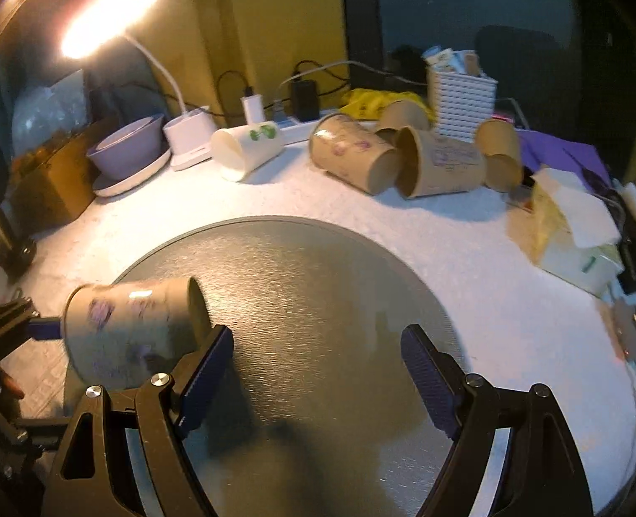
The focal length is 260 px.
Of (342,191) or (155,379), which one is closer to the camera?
(155,379)

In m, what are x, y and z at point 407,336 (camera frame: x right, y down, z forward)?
(0.041, 0.035, 0.108)

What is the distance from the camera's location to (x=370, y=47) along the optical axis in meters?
0.340

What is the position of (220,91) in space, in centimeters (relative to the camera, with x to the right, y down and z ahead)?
(-17.0, -29.0, 35.7)

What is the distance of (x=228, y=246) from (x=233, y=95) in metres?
0.317

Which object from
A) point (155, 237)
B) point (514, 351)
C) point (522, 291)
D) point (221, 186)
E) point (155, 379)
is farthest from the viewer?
point (221, 186)

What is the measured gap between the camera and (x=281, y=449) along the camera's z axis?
0.108m

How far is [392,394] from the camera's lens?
4.86 inches

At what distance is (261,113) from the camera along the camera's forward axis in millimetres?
349

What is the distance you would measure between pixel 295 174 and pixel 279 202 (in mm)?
60

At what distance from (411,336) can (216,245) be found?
0.605ft

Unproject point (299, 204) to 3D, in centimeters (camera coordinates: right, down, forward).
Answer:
(-1.9, -5.5, 25.8)

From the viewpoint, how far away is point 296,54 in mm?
321

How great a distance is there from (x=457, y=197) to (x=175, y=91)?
17.75 inches

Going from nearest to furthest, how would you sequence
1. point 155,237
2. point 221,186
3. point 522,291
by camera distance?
point 522,291 → point 155,237 → point 221,186

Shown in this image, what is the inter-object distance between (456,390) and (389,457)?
6.9 centimetres

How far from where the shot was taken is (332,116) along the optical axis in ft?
0.814

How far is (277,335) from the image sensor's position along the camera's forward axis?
157mm

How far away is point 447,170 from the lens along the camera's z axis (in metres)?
0.203

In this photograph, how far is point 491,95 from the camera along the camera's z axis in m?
0.258

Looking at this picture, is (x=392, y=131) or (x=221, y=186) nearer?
(x=392, y=131)

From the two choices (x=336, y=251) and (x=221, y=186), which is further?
(x=221, y=186)

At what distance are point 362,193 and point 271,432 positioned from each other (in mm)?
228
